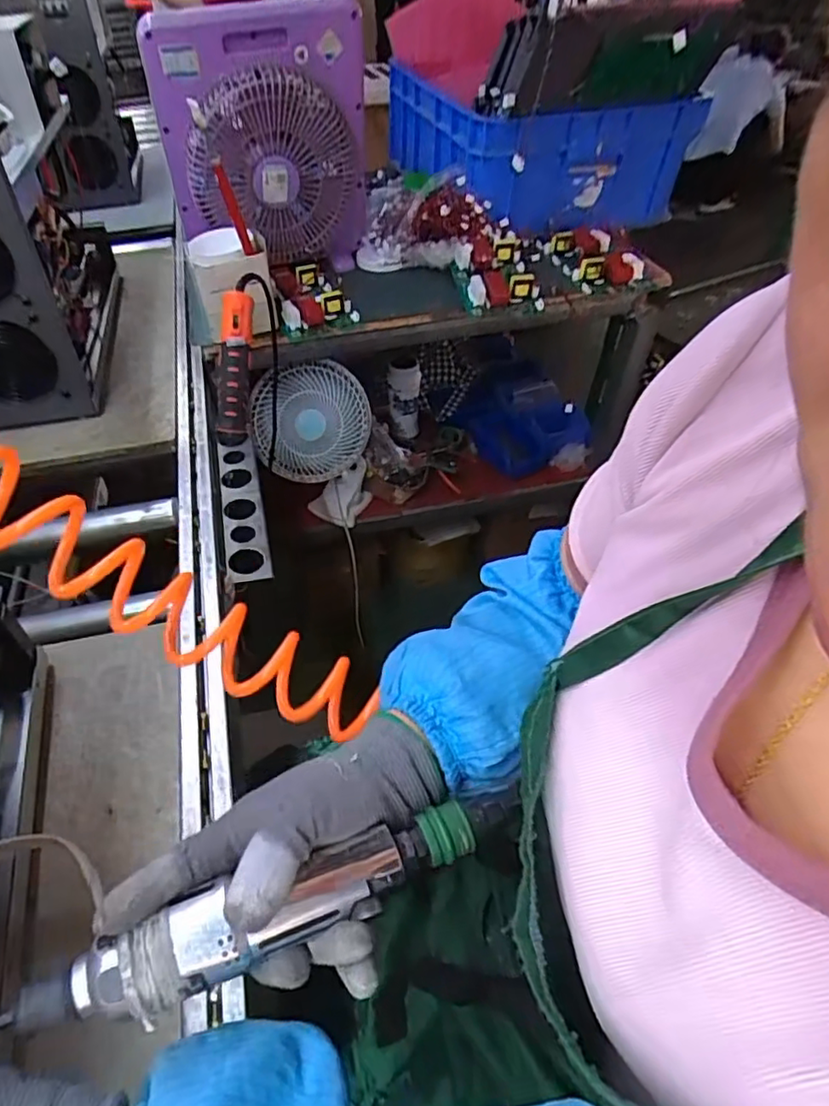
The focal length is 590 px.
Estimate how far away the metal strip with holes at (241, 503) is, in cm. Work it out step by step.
Edges: (234, 445), (250, 582)
Actual size across the line of sight ≈ 17.2 cm
Size in pixels = √((250 − 234)² + (582 − 445)²) = 138 px
Distance from the camera = focal length × actual size / size in pixels = 590 × 17.2 / 138 = 73.5 cm
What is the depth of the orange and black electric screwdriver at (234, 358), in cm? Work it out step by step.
Edges: (238, 289), (230, 446)
Actual size across the line of sight ≈ 21.2 cm
Size in pixels = √((238 − 230)² + (446 − 289)²) = 157 px
Distance from the camera = focal length × actual size / size in pixels = 590 × 21.2 / 157 = 79.7 cm
